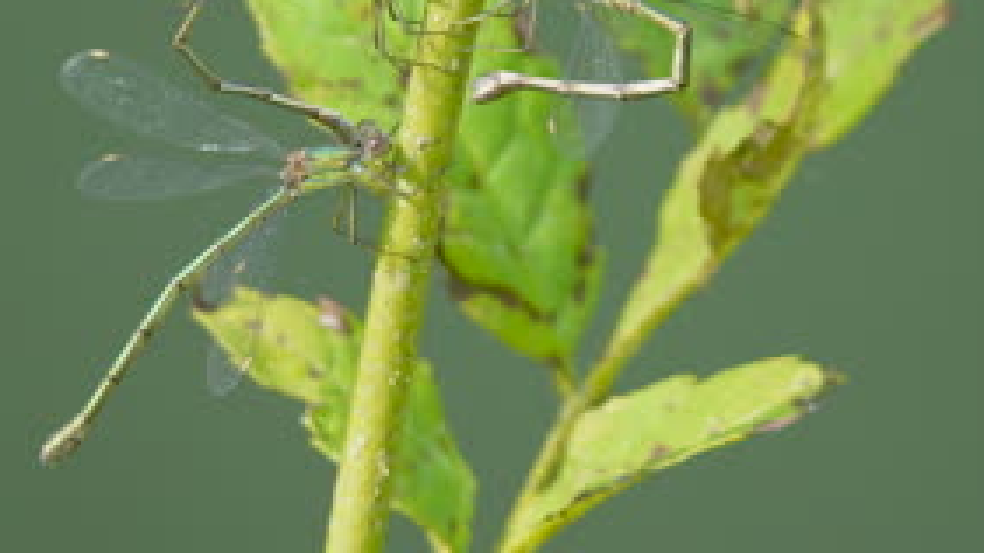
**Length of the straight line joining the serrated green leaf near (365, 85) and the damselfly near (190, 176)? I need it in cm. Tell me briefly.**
Looks like 3.9 centimetres.

